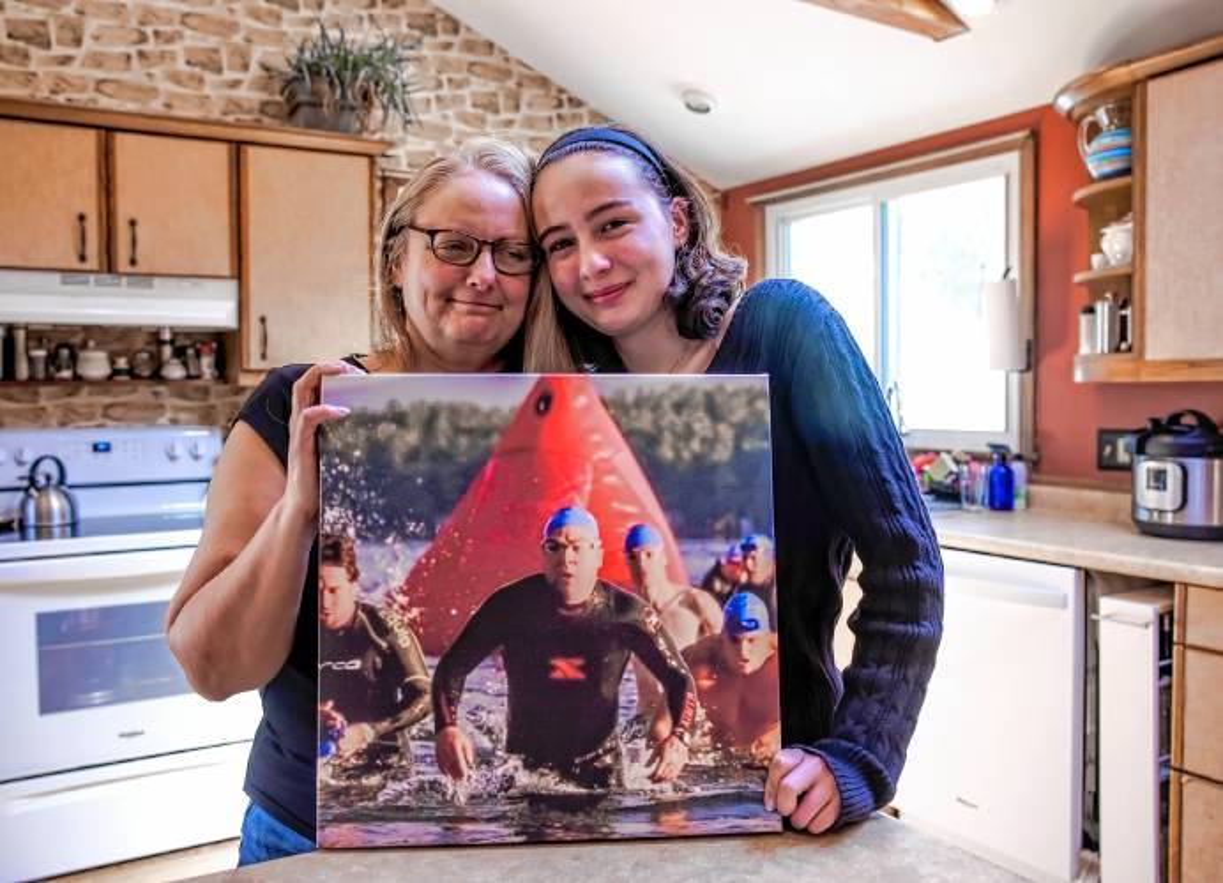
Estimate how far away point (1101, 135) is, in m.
2.701
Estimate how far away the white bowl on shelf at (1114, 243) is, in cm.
273.0
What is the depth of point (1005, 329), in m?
3.180
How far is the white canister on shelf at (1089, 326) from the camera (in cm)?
288.1
